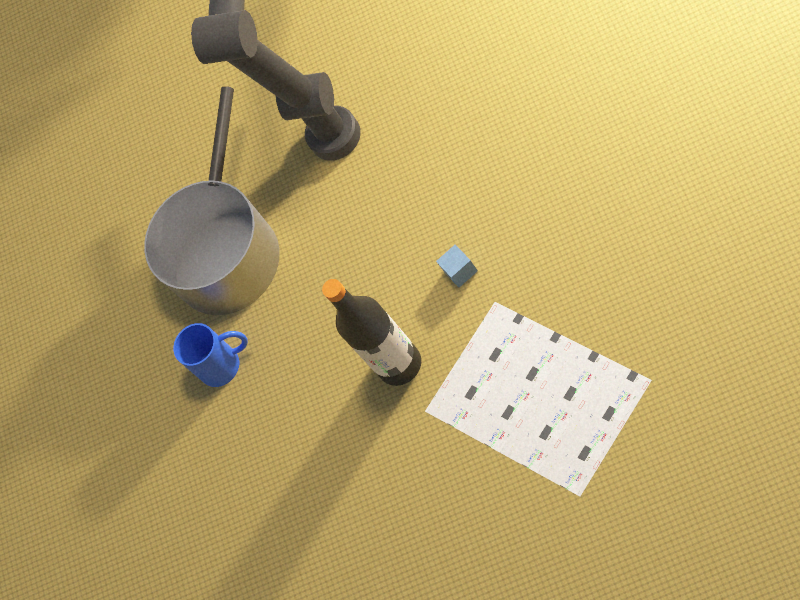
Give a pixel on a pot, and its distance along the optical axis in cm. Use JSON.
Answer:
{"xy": [212, 238], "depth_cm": 314.7}

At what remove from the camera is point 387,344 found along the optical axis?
2797mm

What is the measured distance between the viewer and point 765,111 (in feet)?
9.50

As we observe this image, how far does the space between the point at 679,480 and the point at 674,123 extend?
604 mm

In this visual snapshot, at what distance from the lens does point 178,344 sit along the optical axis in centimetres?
298.0

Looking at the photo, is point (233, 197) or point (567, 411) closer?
point (567, 411)

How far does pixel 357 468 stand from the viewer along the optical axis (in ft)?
9.45

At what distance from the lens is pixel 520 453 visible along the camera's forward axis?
110.18 inches

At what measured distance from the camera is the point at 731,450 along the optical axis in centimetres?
268.9

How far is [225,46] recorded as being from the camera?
2.70m

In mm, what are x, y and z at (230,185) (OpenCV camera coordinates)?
(-283, -191, 3041)

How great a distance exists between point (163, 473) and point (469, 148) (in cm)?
74.0

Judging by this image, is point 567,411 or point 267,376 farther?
point 267,376

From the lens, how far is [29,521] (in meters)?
3.04

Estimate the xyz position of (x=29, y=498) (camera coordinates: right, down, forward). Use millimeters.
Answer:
(-622, 333, 3062)

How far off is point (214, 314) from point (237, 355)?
93mm

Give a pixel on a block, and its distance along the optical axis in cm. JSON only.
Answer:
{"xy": [457, 266], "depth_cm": 292.0}

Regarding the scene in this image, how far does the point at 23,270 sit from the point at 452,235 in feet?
2.65

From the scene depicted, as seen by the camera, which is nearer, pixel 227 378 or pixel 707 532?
pixel 707 532
